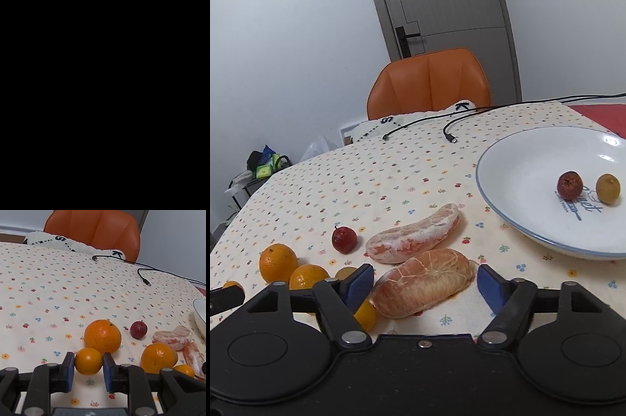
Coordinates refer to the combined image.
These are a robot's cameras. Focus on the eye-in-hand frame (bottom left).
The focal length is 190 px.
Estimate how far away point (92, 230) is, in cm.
91.5
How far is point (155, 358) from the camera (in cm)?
19.2
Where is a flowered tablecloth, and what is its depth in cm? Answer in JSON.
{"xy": [3, 300], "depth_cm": 24.3}
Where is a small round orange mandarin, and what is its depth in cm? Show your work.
Pixel: (88, 365)
Endpoints: (88, 347), (88, 375)
Size in pixels = 375 - 347 = 28 px
Actual size ≈ 2.3 cm
Depth = focal length × actual size / size in pixels = 190 × 2.3 / 28 = 15.6 cm
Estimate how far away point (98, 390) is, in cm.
17.3
